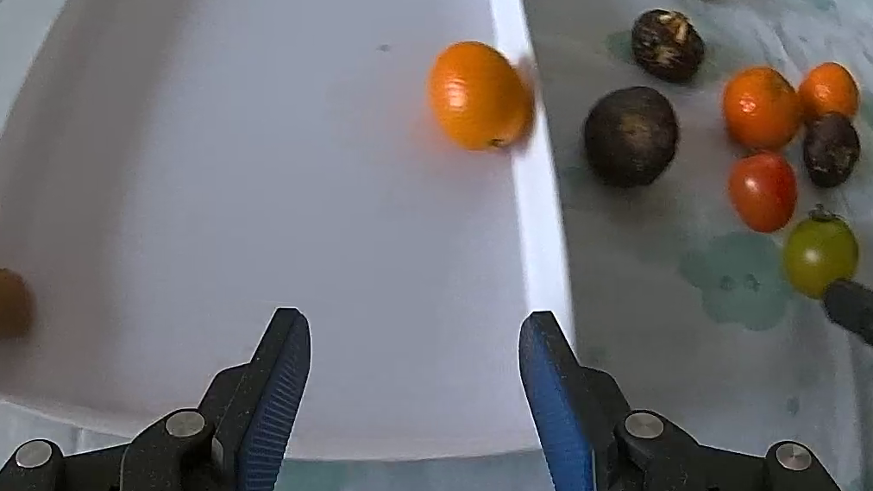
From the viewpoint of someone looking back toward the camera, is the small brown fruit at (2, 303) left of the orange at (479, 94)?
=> No
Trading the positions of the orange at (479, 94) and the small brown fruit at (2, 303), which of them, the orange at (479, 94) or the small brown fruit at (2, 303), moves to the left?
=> The orange
